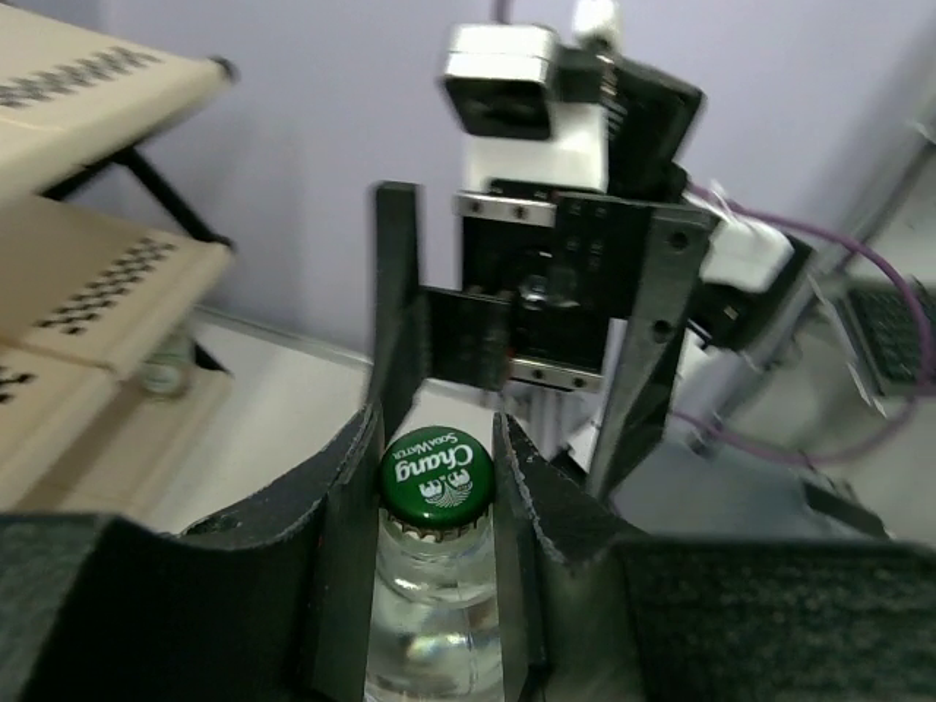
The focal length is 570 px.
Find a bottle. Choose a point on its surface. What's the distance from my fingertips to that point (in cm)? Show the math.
Where the fingertips would meet: pixel (443, 423), depth ≈ 14.9 cm
Bottle: pixel (167, 372), depth ≈ 69.3 cm
Ahead = object depth - fingertip depth = 69.3 - 14.9 = 54.4 cm
Right of the fingertips ≈ -35.8 cm
Down from the fingertips ≈ 0.3 cm
Straight-line distance = √(ahead² + right² + down²) = √(54.4² + (-35.8)² + 0.3²) = 65.1 cm
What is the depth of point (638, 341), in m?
0.213
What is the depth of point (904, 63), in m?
0.634
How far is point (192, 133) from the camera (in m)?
0.812
